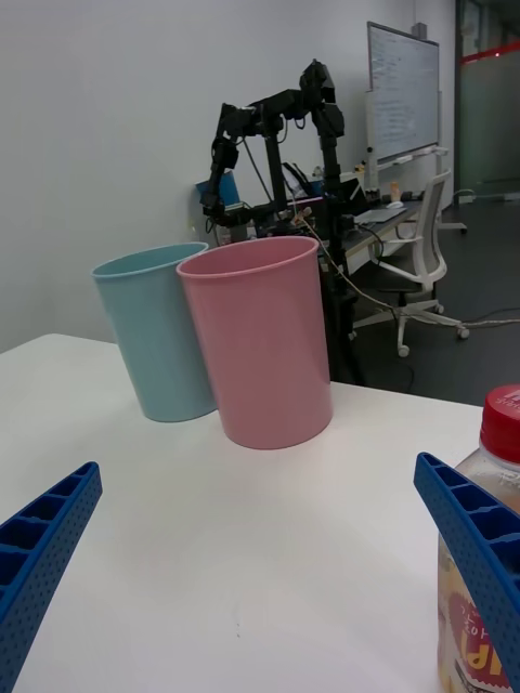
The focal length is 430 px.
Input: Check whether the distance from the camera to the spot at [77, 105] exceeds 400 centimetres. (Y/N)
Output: N.
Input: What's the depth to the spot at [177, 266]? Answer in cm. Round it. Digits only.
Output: 52
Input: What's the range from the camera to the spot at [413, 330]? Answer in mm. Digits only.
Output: 2646
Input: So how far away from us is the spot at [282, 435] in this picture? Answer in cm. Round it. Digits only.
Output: 50
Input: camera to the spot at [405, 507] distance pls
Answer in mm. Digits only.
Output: 396
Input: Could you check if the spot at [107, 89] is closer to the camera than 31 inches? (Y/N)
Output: N.
